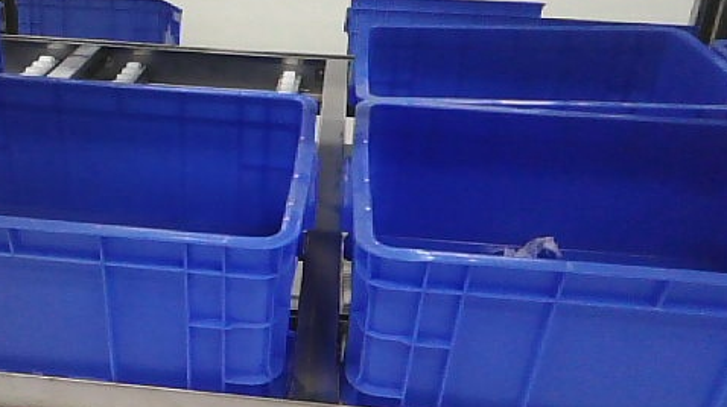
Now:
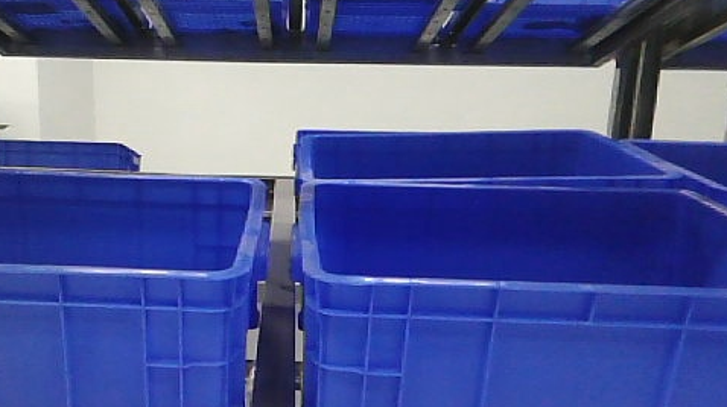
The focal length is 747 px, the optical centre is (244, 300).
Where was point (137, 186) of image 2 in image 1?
[181, 99]
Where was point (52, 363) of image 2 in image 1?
[94, 316]
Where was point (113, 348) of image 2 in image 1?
[155, 306]
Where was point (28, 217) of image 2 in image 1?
[66, 129]
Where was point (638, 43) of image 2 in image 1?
out of view
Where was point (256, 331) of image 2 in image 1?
[300, 264]
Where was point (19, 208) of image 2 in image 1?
[56, 119]
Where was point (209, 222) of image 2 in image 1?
[255, 140]
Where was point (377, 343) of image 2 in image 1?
[428, 316]
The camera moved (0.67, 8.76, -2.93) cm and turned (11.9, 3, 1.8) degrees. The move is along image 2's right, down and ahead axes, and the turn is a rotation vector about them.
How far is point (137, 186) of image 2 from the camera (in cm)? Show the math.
Same point in image 1: (181, 99)
Lens distortion: small
With the camera's turn undone = (181, 99) rotated by (-11.9, -3, -1.8) degrees = (140, 261)
Shift in y = 261 - 186 = 75 px
Pixels from centre = 261 - 300 = -39 px
Depth = (focal length · move down - pixels from centre · move ahead) / shift = (747 · 8.76 - (-39) · (-2.93)) / 75 = (6543.72 - 114.27) / 75 = 6429.45 / 75 = 85.7 cm
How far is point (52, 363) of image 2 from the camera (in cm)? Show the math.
Same point in image 1: (94, 316)
Lens distortion: small
With the camera's turn undone = (94, 316) rotated by (-11.9, -3, -1.8) degrees = (51, 481)
Shift in y = 481 - 363 = 118 px
Pixels from centre = 481 - 300 = 181 px
Depth = (focal length · move down - pixels from centre · move ahead) / shift = (747 · 8.76 - 181 · (-2.93)) / 118 = (6543.72 - (-530.33)) / 118 = 7074.05 / 118 = 59.9 cm
